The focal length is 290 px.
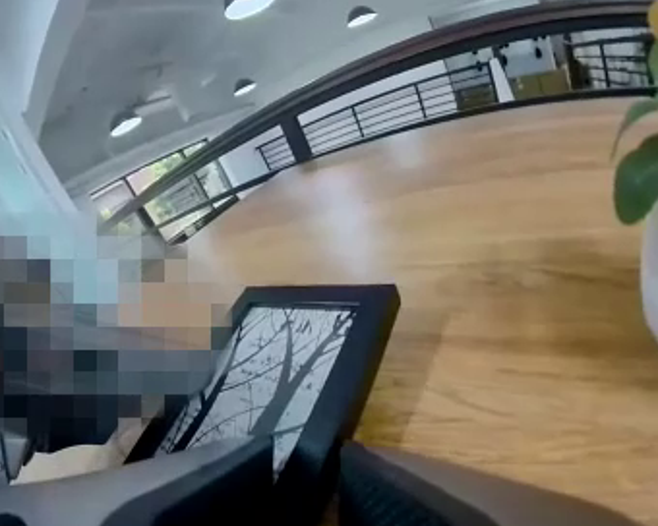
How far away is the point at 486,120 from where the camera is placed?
1.797ft

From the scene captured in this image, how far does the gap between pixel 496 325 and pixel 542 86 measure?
599.5 centimetres

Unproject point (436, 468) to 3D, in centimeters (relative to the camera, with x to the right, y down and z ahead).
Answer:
(3.4, 6.2, 7.4)

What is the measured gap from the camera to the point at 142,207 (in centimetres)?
165.5

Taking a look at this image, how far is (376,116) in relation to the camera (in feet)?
17.746

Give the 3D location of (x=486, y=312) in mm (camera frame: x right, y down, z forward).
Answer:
(85, 25, 146)

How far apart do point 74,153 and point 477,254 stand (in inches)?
205.92

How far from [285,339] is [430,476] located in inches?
3.50

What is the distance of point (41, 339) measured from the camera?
0.286 ft

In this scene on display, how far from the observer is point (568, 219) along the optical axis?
186 millimetres

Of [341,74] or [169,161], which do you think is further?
[169,161]

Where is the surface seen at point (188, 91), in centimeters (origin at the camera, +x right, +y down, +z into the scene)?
(-232.7, -299.9, 437.7)

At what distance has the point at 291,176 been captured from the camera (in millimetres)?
748

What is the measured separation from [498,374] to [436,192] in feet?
0.774

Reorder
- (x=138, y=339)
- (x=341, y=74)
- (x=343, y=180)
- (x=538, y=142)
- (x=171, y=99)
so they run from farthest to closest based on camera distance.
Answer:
(x=171, y=99), (x=341, y=74), (x=343, y=180), (x=538, y=142), (x=138, y=339)

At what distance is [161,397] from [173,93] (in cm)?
555.8

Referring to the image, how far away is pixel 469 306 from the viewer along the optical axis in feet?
0.506

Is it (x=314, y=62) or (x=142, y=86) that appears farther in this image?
(x=314, y=62)

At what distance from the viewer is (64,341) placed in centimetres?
9.3

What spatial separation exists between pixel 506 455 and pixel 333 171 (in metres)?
0.578

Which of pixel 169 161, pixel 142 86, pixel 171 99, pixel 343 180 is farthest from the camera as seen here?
pixel 169 161

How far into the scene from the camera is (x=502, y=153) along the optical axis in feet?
1.145

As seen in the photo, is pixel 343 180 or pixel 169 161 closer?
pixel 343 180
